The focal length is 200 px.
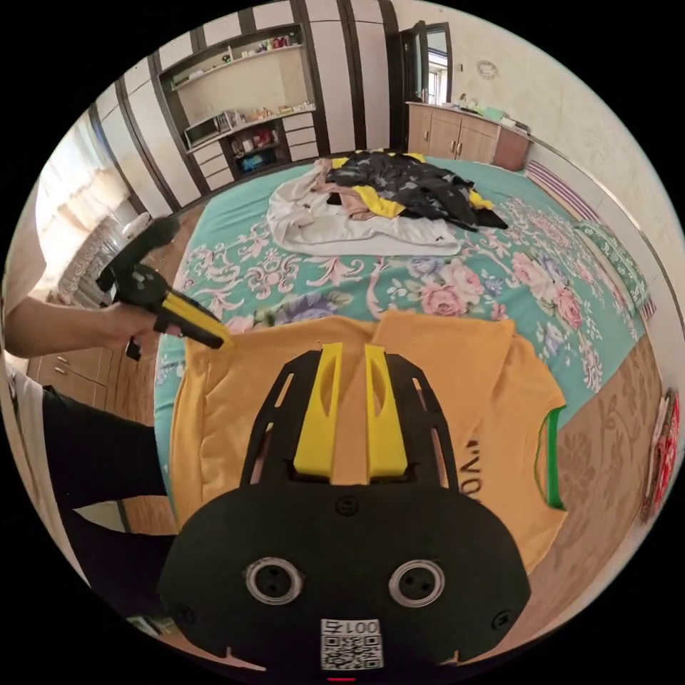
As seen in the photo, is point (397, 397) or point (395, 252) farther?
point (395, 252)

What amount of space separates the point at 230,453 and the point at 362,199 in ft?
1.88

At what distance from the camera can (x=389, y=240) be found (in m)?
0.35

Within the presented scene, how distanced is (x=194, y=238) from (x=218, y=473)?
2.025 feet

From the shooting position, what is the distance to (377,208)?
39.1 centimetres

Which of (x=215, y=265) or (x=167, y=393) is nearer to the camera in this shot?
(x=167, y=393)

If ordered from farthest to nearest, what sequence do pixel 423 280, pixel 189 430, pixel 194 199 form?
pixel 194 199, pixel 423 280, pixel 189 430

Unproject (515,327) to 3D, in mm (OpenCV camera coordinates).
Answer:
(294, -39, 269)

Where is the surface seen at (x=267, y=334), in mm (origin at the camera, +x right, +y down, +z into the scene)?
(-109, -22, 270)

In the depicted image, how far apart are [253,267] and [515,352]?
19.54 inches

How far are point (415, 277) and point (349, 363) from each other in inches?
7.39

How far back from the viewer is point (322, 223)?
1.281 ft

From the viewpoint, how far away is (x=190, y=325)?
19.8 cm

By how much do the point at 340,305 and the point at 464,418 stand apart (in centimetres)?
24.0

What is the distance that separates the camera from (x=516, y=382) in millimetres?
234

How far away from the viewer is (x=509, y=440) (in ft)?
0.67

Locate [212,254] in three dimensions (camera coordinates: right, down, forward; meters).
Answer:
(-0.322, -0.232, 0.394)

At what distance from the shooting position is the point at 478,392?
0.765 ft

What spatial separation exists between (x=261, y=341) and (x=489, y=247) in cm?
50.4

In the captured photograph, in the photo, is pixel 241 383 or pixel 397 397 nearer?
pixel 397 397

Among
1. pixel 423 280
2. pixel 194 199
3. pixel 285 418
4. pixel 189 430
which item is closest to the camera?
pixel 285 418

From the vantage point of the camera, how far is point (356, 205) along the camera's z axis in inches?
15.98

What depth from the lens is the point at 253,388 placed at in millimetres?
249
